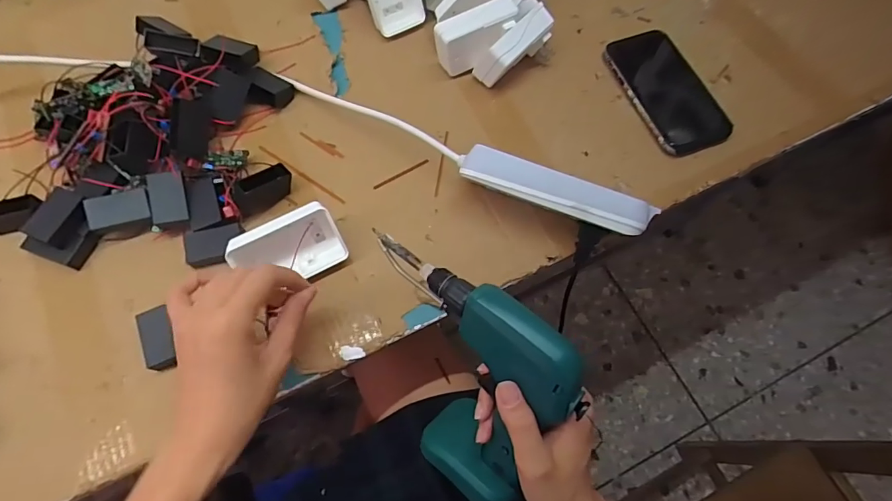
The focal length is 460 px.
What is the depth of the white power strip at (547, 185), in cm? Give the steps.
Endpoints: (463, 158), (648, 223)
Real span ≈ 17.1 cm
Apparent span = √((648 - 463)² + (223 - 158)²) = 196 px
Depth = focal length × real span / apparent span = 460 × 17.1 / 196 = 40.1 cm
